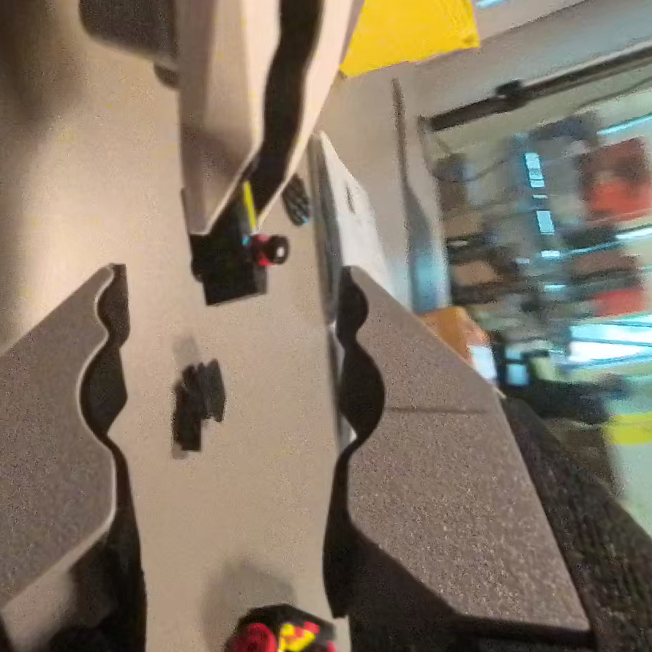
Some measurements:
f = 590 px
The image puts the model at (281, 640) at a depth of 21.3 centimeters.
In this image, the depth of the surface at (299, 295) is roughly 33.0 centimeters.
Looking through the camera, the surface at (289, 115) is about 16.3 centimeters away.
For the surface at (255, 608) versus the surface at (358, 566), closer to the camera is the surface at (358, 566).
